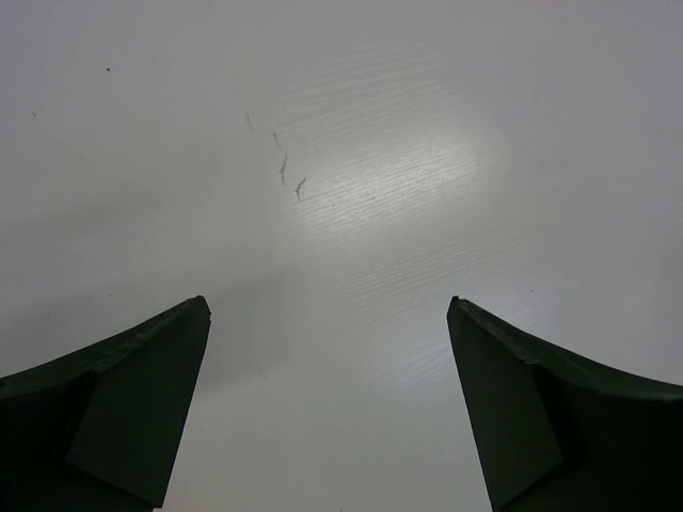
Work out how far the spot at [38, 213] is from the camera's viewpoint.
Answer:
10.4 in
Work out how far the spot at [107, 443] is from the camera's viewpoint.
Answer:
3.4 in
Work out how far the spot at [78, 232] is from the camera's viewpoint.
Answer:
10.7 in
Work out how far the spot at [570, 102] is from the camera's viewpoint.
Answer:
14.0 in
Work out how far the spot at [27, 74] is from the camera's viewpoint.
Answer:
10.1 in
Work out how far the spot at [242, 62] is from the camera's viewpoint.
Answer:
11.3 in
